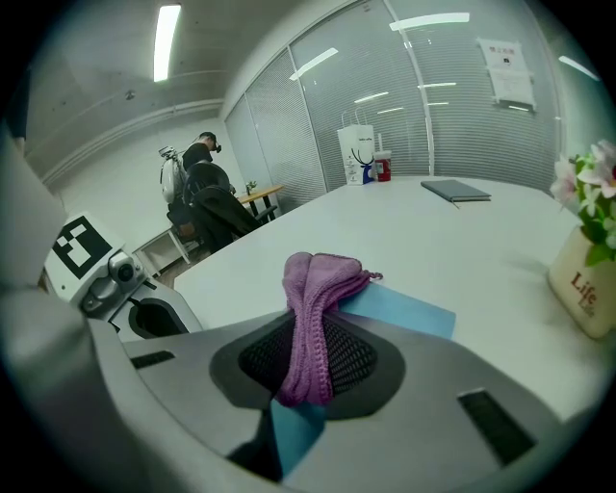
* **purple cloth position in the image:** x=317, y=295
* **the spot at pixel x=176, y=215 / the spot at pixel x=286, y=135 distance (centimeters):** 243.7
